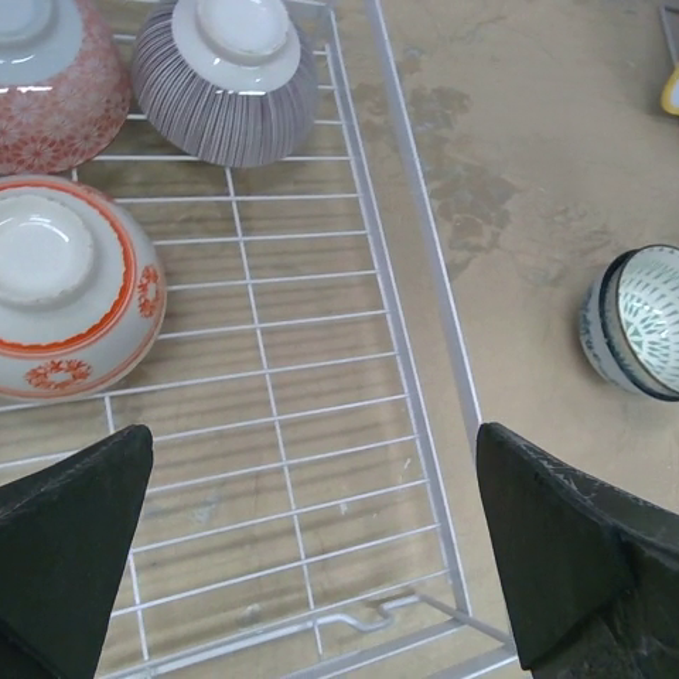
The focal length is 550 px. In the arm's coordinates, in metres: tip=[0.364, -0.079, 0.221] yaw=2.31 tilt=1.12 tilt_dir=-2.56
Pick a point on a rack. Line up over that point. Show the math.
Rack: at (294, 555)
Where the gripper would land: (217, 468)
Offset right in the image ≈ 0.050 m
Offset up in the image ≈ -0.052 m
Image right, in the arm's axes = (cos(yaw), sin(yaw)) = (cos(2.31), sin(2.31)) = (-0.674, 0.739)
Image up, in the arm's axes = (-sin(yaw), cos(yaw)) = (-0.739, -0.674)
Move = offset right · image right + offset up · image up = 0.050 · (-0.674, 0.739) + (-0.052) · (-0.739, -0.674) = (0.005, 0.072) m
Target = tip + move = (0.364, -0.079) + (0.005, 0.072) = (0.369, -0.007) m
Length of the move = √(0.005² + 0.072²) = 0.072 m
Lined up before moving (within 0.02 m)? 0.072 ≥ 0.02, so no
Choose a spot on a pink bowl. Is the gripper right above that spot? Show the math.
Pink bowl: at (20, 91)
Where the gripper would land: (217, 468)
Offset right in the image ≈ -0.113 m
Offset up in the image ≈ 0.164 m
Image right, in the arm's axes = (cos(yaw), sin(yaw)) = (cos(2.31), sin(2.31)) = (-0.674, 0.739)
Image up, in the arm's axes = (-sin(yaw), cos(yaw)) = (-0.739, -0.674)
Move = offset right · image right + offset up · image up = -0.113 · (-0.674, 0.739) + 0.164 · (-0.739, -0.674) = (-0.045, -0.194) m
Target = tip + move = (0.364, -0.079) + (-0.045, -0.194) = (0.319, -0.273) m
Length of the move = √((-0.045)² + (-0.194)²) = 0.199 m
Lined up (within 0.02 m)? 0.199 ≥ 0.02, so no
